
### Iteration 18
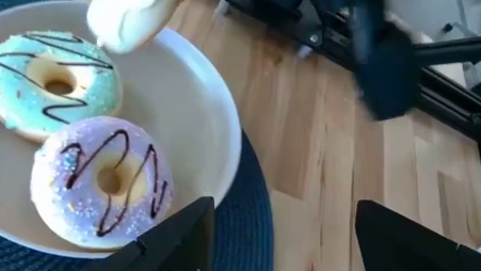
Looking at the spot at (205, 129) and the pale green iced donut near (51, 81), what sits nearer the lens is the pale green iced donut near (51, 81).
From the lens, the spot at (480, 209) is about 43.2 cm away.
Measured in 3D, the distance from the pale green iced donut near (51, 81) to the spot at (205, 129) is 11.7 cm.
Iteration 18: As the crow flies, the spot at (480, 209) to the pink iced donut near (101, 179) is 46.4 cm.

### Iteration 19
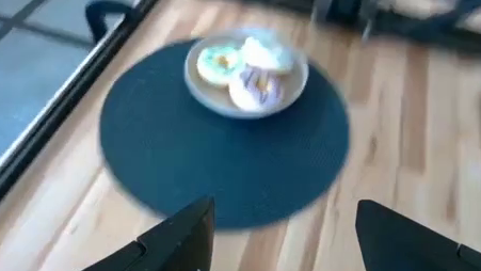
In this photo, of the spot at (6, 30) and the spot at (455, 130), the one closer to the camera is the spot at (455, 130).
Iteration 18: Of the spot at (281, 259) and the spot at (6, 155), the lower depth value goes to the spot at (6, 155).
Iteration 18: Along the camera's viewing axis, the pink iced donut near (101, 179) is 21.5 cm out.
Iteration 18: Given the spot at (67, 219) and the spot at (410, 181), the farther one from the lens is the spot at (410, 181).
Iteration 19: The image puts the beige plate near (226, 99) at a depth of 54.3 cm.
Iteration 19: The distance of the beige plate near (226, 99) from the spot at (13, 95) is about 152.5 cm.
